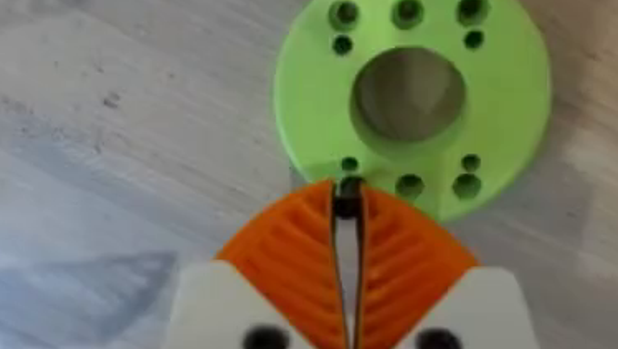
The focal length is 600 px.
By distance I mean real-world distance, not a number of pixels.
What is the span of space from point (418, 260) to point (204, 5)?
0.117m

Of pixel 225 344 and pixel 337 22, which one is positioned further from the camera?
pixel 337 22

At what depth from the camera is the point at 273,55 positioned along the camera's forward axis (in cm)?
21.7

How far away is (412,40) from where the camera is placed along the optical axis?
0.610 feet

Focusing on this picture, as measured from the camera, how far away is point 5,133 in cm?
25.0

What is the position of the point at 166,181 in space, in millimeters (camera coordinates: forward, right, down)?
(245, -57, 3)

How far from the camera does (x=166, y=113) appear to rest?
9.19 inches

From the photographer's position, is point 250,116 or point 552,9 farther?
point 250,116

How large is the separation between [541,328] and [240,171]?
5.37 inches

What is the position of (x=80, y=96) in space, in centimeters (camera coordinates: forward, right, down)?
(23.7, -8.8, -3.0)

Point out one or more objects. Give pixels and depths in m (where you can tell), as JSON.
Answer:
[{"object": "tiny dark screw", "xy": [344, 200]}, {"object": "disc", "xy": [412, 81], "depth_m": 0.209}]

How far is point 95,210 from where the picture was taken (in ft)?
0.844

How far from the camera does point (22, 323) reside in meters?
0.290

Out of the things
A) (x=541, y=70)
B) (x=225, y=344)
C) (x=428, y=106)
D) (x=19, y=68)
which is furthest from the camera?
(x=19, y=68)

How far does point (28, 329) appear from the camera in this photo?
0.291 m

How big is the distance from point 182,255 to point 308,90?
0.333 ft

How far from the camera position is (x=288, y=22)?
211 millimetres

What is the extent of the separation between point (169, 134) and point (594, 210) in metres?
0.162
